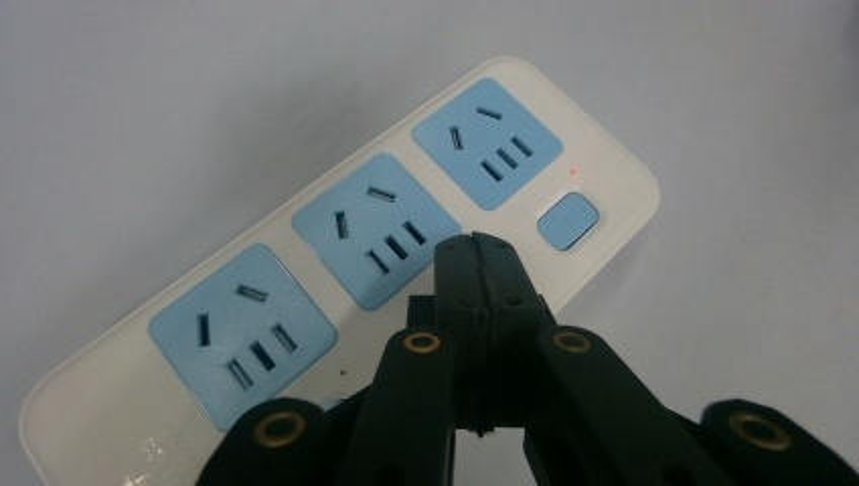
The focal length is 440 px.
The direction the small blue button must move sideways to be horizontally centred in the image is left.
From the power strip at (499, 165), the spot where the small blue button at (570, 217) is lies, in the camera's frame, 2 cm right, 2 cm down and 0 cm back.
